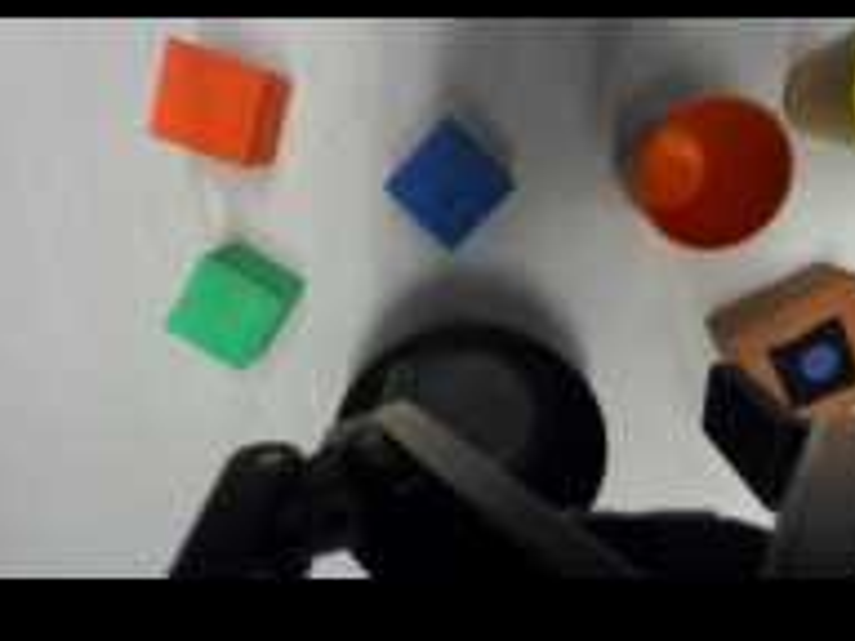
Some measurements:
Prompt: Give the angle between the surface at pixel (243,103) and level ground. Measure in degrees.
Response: 2

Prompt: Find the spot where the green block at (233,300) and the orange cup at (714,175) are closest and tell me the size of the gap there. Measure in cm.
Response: 21

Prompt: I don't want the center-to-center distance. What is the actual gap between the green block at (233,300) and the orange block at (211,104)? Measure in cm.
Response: 5

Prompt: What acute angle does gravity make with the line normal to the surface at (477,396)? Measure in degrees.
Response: 1

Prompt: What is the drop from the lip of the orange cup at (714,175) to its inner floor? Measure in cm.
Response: 8

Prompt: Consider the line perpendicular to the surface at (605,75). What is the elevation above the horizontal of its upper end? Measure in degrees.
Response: 90

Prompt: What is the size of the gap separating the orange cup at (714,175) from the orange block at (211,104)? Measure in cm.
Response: 20

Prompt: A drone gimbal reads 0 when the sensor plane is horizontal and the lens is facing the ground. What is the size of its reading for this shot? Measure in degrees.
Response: 17

